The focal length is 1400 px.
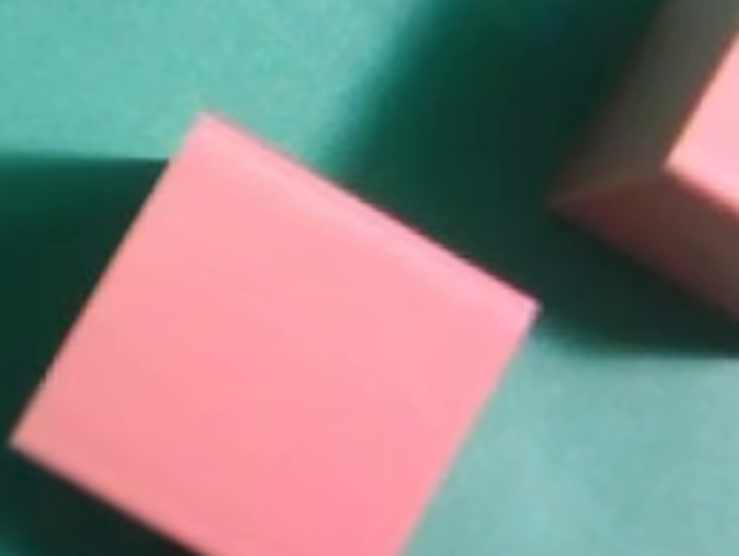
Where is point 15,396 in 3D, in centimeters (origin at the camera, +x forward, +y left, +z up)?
(13.4, 3.4, -1.2)

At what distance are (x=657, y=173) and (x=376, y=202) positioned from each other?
3.2cm

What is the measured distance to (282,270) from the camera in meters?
0.11

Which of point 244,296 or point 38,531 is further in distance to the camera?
point 38,531

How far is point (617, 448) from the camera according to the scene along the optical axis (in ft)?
0.48

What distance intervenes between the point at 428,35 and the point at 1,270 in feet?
0.16

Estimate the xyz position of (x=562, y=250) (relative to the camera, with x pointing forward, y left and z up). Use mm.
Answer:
(147, -19, 3)

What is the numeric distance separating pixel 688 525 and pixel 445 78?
51 mm

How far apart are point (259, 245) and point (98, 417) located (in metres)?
0.02

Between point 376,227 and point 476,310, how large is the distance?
1.0 centimetres

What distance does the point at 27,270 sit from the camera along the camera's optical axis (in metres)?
0.14

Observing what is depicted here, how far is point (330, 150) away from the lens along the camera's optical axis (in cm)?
14.3

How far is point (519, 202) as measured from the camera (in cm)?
14.6

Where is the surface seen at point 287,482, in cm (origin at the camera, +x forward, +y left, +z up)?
(10.6, 0.6, -1.5)

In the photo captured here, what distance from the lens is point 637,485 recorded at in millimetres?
147

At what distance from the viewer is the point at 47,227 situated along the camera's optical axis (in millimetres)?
136

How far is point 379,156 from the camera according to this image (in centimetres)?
14.4

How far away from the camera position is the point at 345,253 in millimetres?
109

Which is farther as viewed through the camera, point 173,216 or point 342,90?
point 342,90

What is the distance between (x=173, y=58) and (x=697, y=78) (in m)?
0.05
